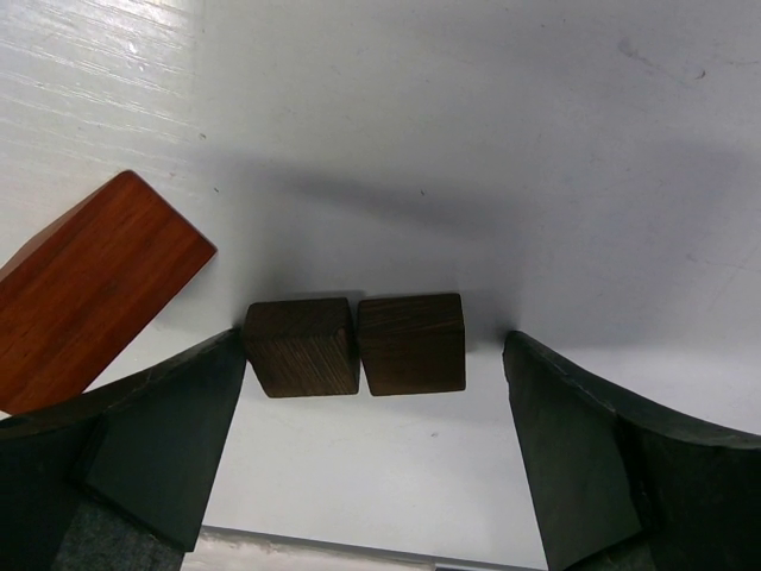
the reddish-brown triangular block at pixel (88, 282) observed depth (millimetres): 108
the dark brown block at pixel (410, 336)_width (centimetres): 2.9
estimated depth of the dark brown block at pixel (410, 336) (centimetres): 12.9
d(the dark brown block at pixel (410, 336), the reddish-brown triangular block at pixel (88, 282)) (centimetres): 8.0
